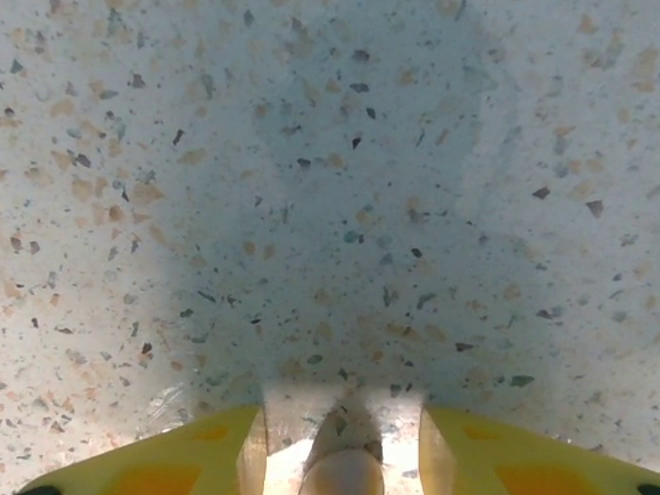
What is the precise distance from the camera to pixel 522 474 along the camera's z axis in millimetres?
71

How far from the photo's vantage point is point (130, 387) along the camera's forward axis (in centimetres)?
9.5

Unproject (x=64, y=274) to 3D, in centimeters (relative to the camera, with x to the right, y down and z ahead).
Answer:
(-4.5, 0.5, 9.0)

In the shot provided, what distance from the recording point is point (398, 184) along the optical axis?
0.263ft

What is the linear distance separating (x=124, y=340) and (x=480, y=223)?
0.210ft

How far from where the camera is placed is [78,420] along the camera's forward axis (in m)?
0.098

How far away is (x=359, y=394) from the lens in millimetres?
91

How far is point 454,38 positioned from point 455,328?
0.045 meters

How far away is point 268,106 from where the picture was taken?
7.8cm

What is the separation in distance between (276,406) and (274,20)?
2.52 inches

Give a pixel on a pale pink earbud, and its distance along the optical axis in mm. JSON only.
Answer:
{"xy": [340, 492], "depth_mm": 85}

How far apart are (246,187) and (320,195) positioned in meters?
0.012

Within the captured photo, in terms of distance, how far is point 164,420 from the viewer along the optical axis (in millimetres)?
97

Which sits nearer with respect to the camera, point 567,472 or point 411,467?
point 567,472

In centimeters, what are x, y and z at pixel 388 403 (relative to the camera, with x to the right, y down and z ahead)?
(1.0, 2.7, 9.1)

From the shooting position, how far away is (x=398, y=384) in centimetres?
9.0
